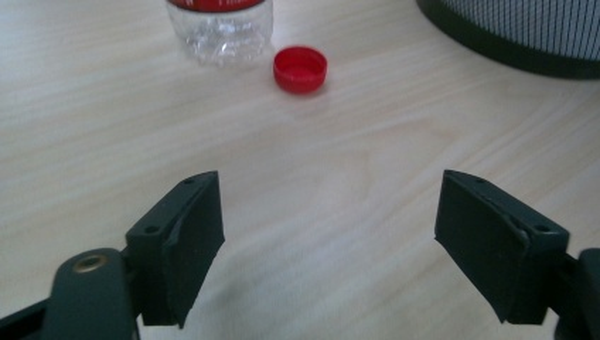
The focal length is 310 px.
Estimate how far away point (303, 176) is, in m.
0.153
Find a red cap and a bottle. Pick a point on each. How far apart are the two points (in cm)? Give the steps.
Red cap: at (300, 63), depth: about 19.5 cm
Bottle: at (224, 27), depth: about 17.7 cm
Gap across the image: about 4.6 cm
Depth gap = 19.5 - 17.7 = 1.8 cm
Distance = sqrt(gap across the image^2 + depth gap^2) = sqrt(4.6^2 + 1.8^2) = 4.9 cm
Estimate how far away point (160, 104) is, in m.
0.174
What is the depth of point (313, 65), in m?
0.193
